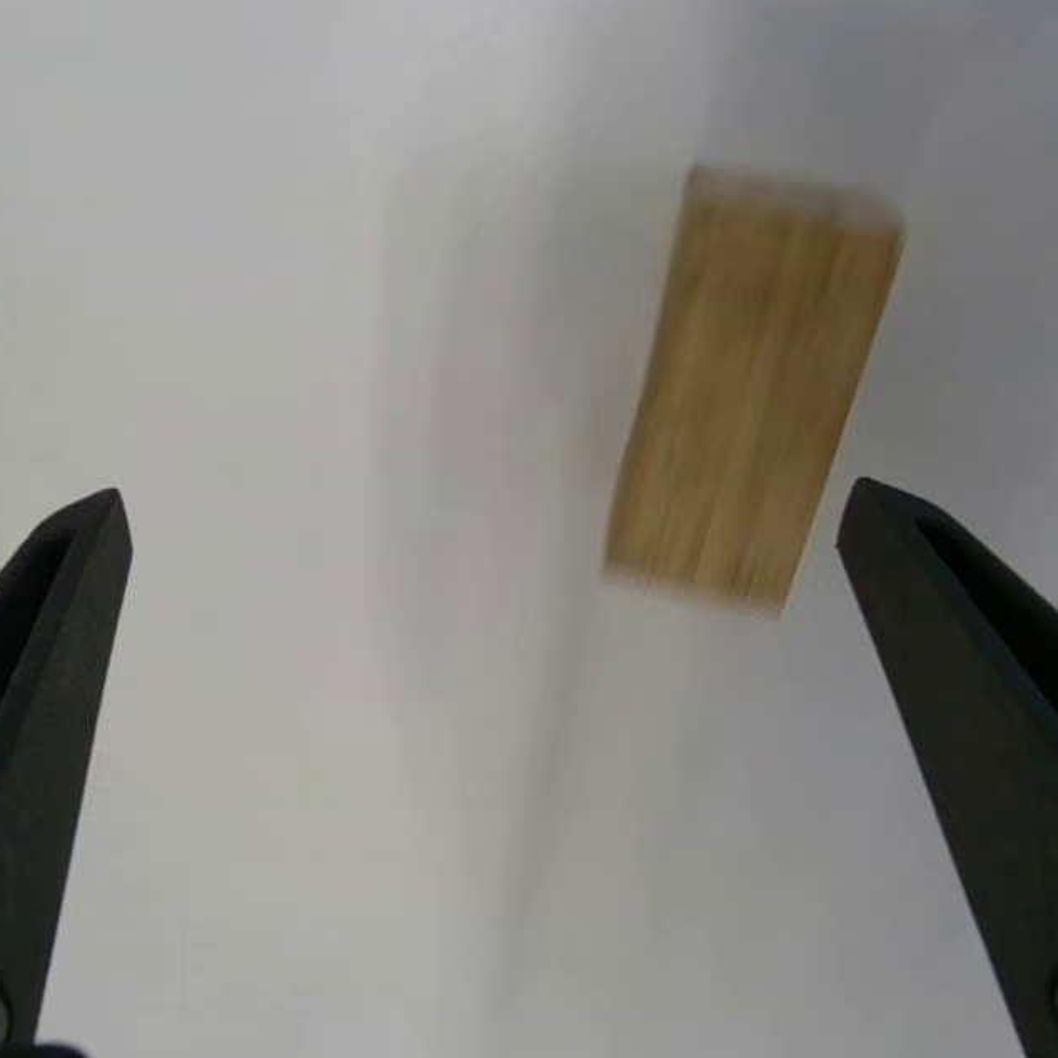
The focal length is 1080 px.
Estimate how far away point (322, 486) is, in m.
0.211
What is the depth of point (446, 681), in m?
0.225
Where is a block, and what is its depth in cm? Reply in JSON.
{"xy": [755, 381], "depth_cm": 14.6}
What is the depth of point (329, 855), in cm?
25.8
